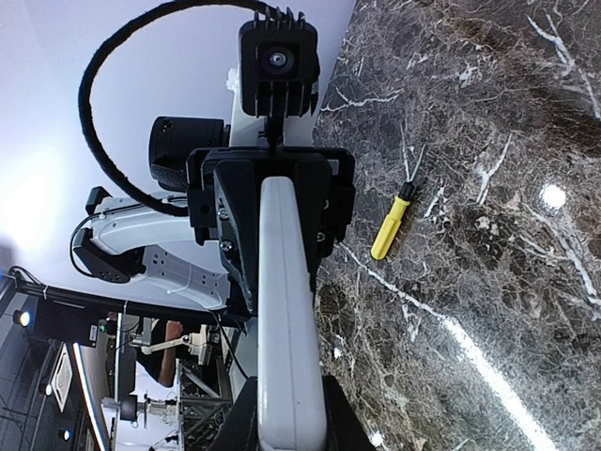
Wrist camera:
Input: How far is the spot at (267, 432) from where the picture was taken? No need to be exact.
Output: Roughly 6 cm.
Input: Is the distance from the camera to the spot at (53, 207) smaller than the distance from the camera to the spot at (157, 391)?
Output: yes
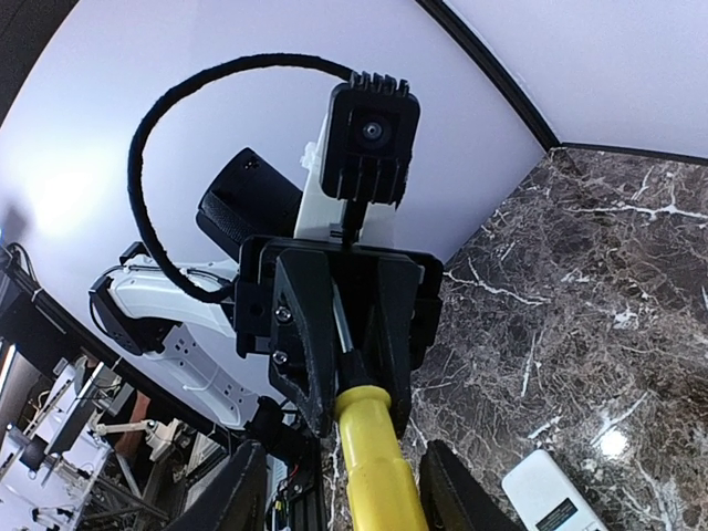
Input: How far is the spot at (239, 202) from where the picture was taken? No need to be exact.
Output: Roughly 23 cm.
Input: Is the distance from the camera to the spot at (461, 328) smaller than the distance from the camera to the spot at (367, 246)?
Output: no
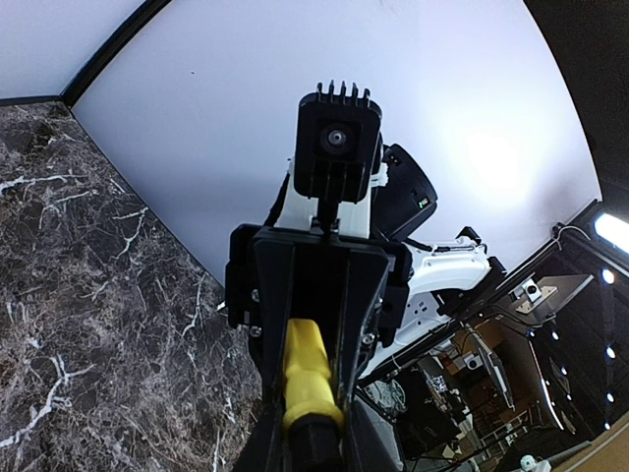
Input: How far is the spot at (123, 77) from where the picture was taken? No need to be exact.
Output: Roughly 58 cm.
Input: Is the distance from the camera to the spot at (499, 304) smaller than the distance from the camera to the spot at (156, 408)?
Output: no
